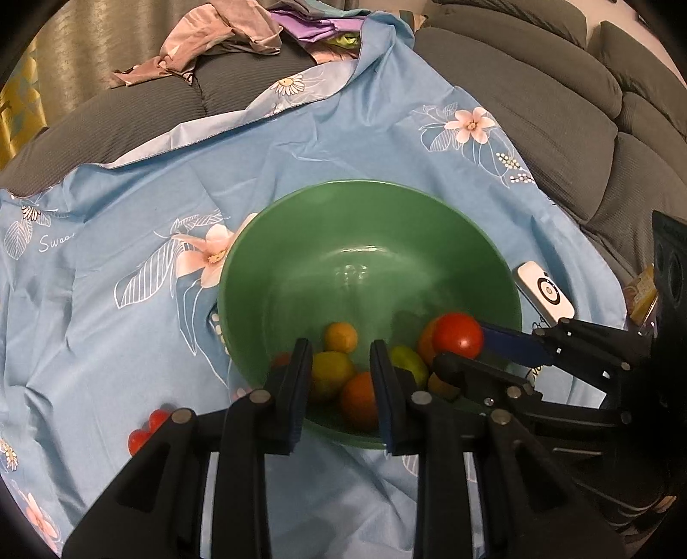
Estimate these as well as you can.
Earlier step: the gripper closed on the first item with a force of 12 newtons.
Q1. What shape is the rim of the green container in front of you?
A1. Its rim is round.

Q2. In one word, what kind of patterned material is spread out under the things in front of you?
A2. Cloth

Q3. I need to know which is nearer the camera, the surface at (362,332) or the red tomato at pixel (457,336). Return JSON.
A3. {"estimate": "red tomato at pixel (457,336)"}

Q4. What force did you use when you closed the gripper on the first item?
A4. I used a force of 12 newtons.

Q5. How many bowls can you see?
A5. Just one.

